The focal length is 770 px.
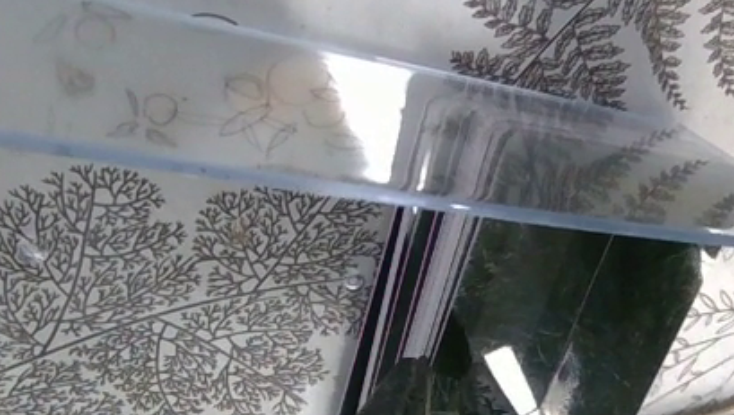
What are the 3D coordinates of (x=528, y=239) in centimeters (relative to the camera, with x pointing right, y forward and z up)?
(3.3, 15.7, -0.7)

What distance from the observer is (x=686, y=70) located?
0.16 metres

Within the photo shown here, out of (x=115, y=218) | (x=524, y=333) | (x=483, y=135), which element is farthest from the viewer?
(x=524, y=333)

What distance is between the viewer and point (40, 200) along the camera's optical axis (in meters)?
0.14

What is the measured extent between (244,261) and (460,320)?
0.151ft

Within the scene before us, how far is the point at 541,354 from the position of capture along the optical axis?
173mm

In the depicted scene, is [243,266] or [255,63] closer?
[255,63]

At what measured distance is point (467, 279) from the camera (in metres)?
0.16

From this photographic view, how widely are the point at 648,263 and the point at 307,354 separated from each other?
0.08m

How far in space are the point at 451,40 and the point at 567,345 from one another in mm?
74

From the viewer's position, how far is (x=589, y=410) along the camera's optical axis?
0.17m

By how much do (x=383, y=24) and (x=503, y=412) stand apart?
7.3cm

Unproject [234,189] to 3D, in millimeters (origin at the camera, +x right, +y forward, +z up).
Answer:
(-25, 151, 3)

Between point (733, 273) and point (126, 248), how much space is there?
0.474 feet

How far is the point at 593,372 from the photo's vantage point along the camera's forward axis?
0.17 m

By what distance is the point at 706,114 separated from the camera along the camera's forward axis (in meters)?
0.17

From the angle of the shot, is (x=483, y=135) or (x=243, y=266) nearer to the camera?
(x=483, y=135)

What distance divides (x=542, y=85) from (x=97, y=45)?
0.269 feet

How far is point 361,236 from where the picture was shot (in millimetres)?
161

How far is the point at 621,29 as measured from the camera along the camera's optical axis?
153 mm

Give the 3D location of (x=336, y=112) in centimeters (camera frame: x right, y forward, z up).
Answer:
(-0.4, 12.0, 1.4)

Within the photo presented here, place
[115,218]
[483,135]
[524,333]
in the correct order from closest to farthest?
[483,135], [115,218], [524,333]
